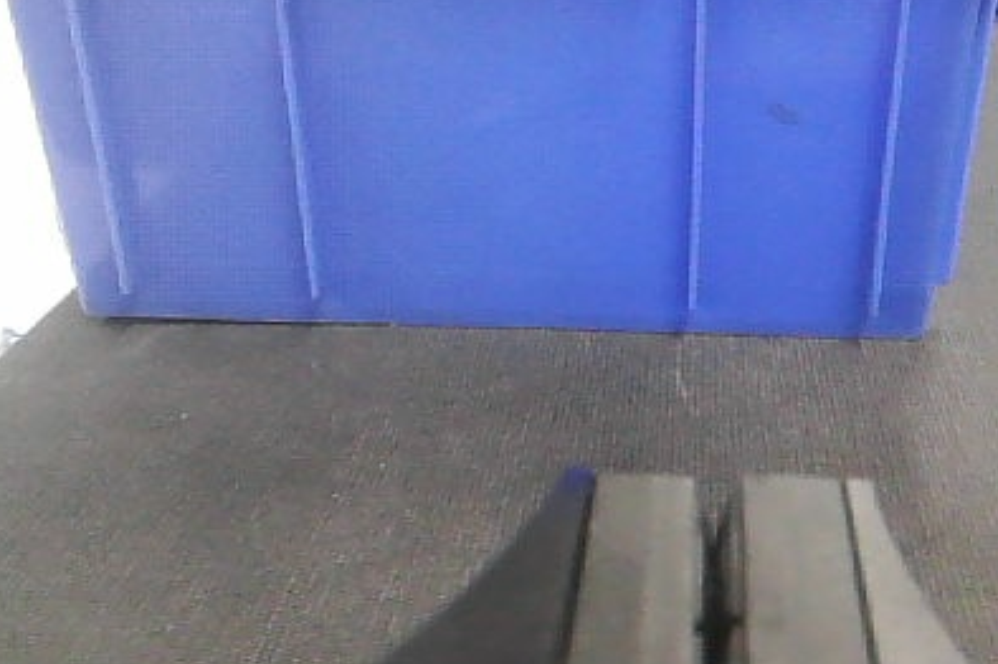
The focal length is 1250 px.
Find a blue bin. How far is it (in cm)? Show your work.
Pixel: (492, 95)
Edges: (18, 34), (986, 59)
Size in the image = sqrt((986 - 18)^2 + (59 - 34)^2) = 968 px
Actual size: about 32.2 cm
Depth = focal length * actual size / size in the image = 1250 * 32.2 / 968 = 41.6 cm
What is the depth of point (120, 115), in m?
0.424
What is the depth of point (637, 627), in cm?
8.8
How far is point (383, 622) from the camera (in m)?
0.314
